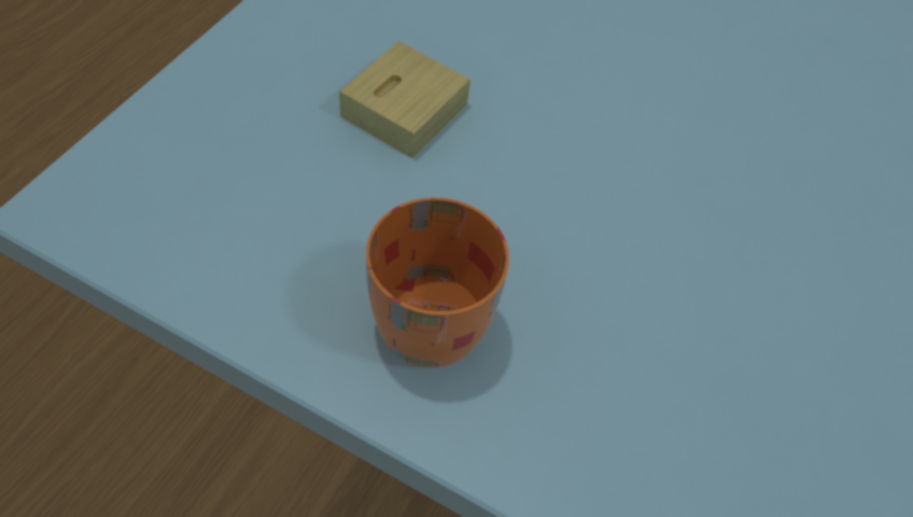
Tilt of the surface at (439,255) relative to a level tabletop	81 degrees
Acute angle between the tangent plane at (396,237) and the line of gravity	3 degrees
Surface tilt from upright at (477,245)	3 degrees
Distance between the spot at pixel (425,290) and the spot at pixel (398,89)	6 in
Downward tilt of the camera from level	55 degrees
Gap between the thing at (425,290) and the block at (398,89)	3 in
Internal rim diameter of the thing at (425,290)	3 in
